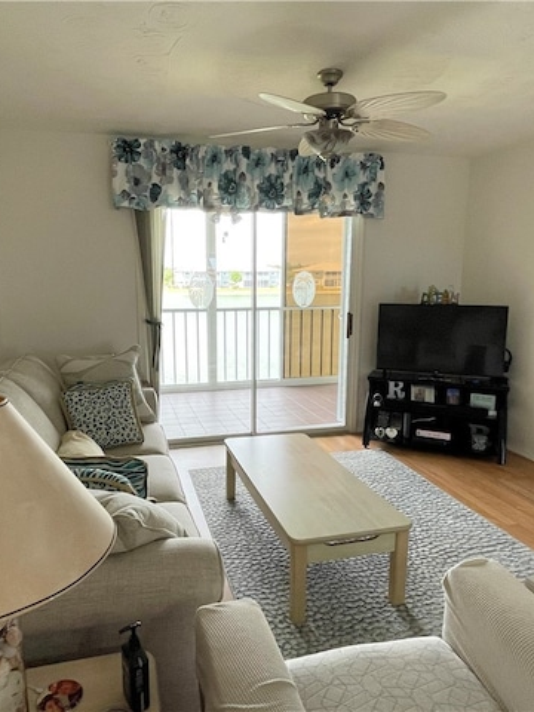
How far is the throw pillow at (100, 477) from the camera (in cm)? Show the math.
Endpoints: (62, 460), (148, 476)
Actual size ≈ 31.1 cm
Size in pixels = √((148 - 62)² + (476 - 460)²) = 87 px
Focal length ≈ 490 px
Distance = focal length · actual size / size in pixels = 490 · 31.1 / 87 = 175.2 cm
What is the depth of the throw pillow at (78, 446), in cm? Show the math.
Endpoints: (57, 452), (103, 451)
Actual size ≈ 21.9 cm
Size in pixels = √((103 - 57)² + (452 - 451)²) = 46 px
Distance = focal length · actual size / size in pixels = 490 · 21.9 / 46 = 233.3 cm
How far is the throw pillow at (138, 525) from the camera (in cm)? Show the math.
Endpoints: (90, 490), (186, 535)
Actual size ≈ 29.2 cm
Size in pixels = √((186 - 90)² + (535 - 490)²) = 106 px
Distance = focal length · actual size / size in pixels = 490 · 29.2 / 106 = 135.0 cm
